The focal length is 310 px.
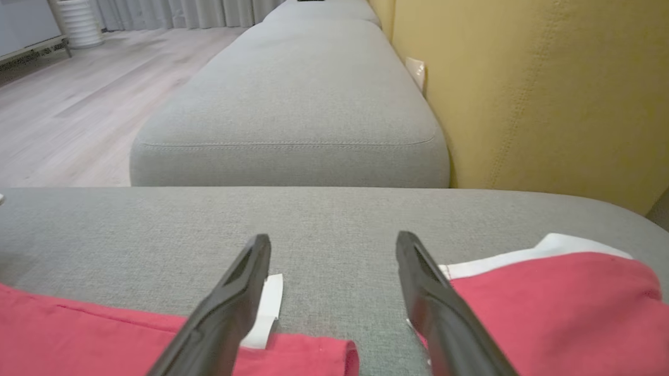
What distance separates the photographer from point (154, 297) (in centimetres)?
20.3

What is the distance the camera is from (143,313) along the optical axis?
0.621 feet

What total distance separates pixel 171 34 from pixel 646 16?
3.704 metres

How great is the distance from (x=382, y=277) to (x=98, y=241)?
23.9 centimetres

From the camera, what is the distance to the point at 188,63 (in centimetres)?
221.5

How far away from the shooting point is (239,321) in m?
0.076

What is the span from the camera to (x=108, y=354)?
16.8cm

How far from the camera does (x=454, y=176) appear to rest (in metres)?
0.559

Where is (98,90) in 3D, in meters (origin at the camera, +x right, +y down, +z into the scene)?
(-1.352, -0.564, 1.787)

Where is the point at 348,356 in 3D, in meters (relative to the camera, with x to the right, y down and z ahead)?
(0.008, 0.087, 0.154)

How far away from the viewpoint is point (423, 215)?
0.299 metres

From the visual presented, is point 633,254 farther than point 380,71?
No

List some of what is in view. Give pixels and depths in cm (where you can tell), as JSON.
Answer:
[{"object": "yellow backrest", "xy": [556, 72], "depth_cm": 38.0}, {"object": "small white tag", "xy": [265, 309]}]

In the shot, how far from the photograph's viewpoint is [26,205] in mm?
311

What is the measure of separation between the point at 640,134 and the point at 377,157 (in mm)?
348

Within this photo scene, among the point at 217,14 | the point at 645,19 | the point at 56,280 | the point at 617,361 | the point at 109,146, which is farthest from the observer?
the point at 217,14

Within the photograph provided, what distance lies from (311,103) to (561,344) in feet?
1.654

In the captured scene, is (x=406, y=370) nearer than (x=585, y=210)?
Yes
